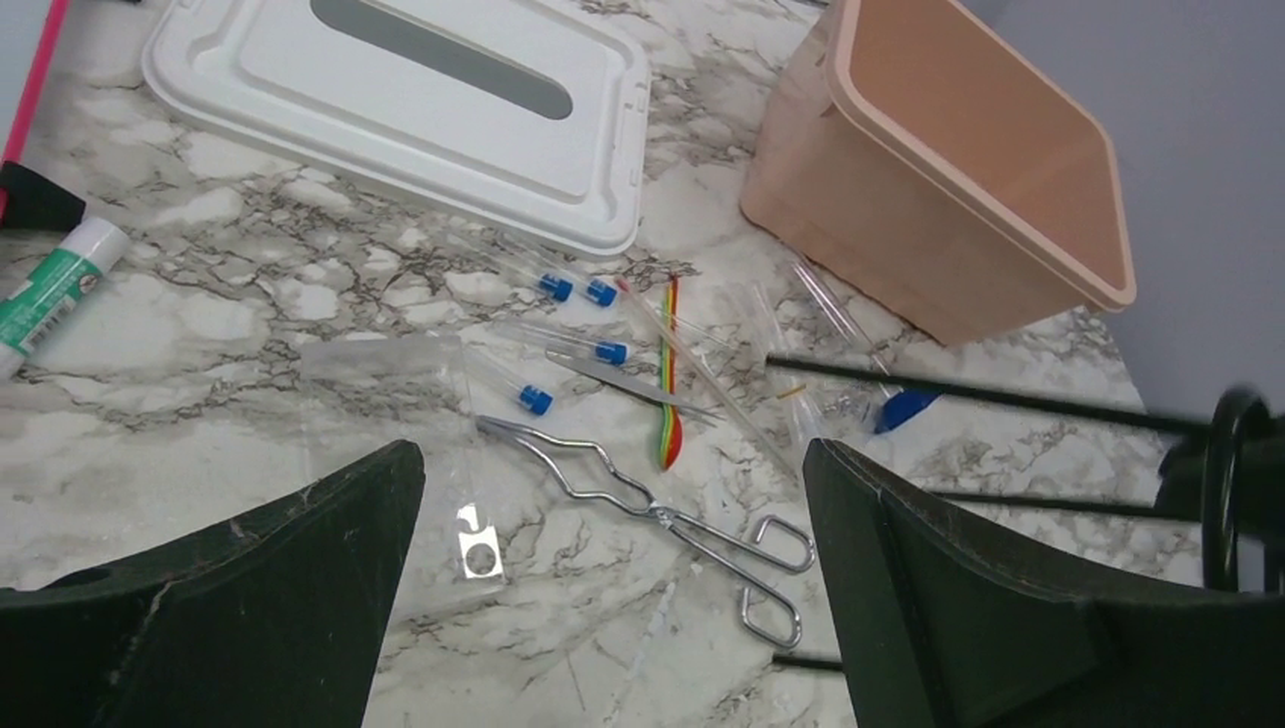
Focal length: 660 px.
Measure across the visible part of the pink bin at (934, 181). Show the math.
Actual span ≈ 23.4 cm
Edges: (883, 303), (1033, 68)
Span in pixels = √((1033 - 883)² + (303 - 68)²) = 279 px
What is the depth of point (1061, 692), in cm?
6.2
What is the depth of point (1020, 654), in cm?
6.8
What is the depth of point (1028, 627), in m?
0.067
